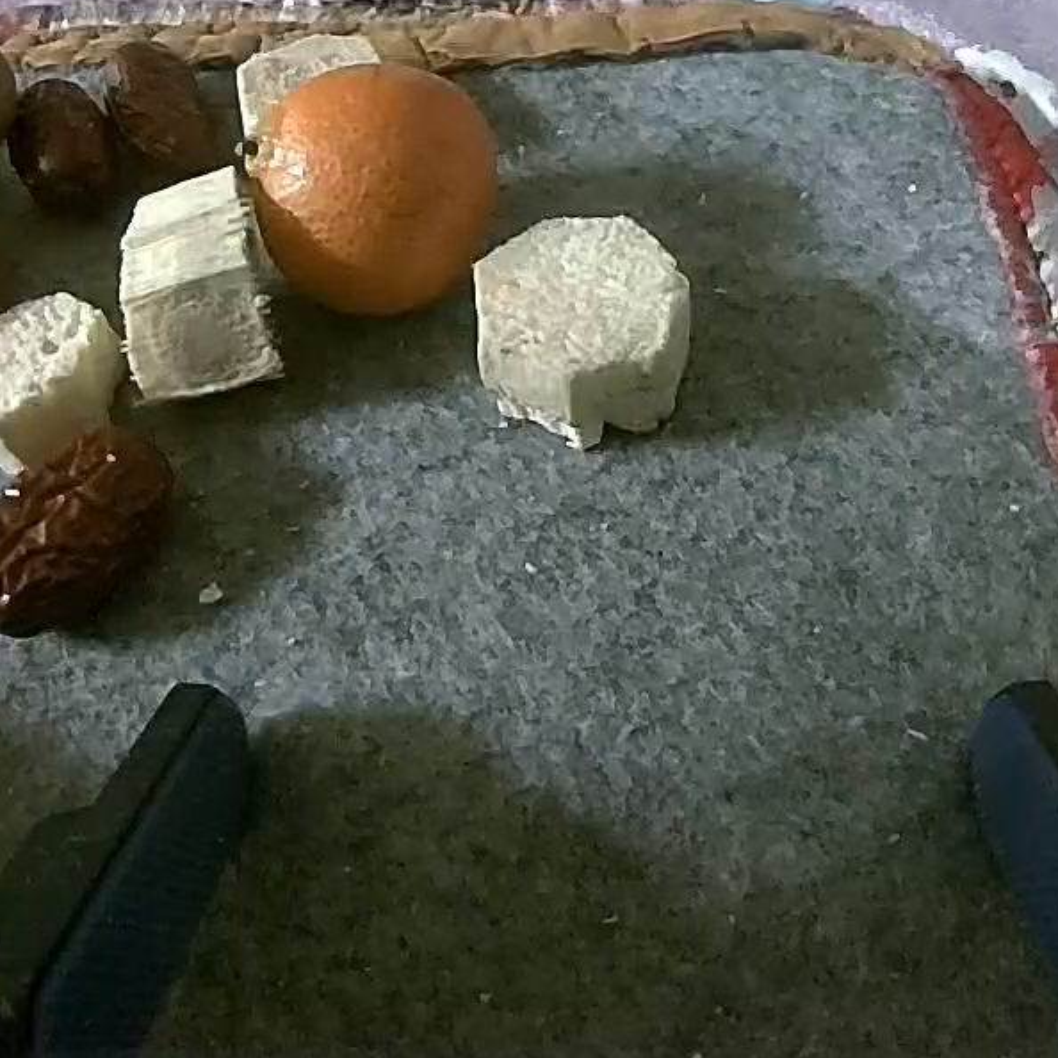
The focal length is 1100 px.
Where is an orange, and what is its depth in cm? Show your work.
Pixel: (371, 170)
Opposite edges: (253, 189), (496, 189)
Apparent size = 496 − 253 = 243 px
Physical size ≈ 3.2 cm
Distance = focal length × physical size / apparent size = 1100 × 3.2 / 243 = 14.5 cm
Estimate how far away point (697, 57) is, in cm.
17.9
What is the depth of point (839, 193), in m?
0.164
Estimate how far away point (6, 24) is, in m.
0.197
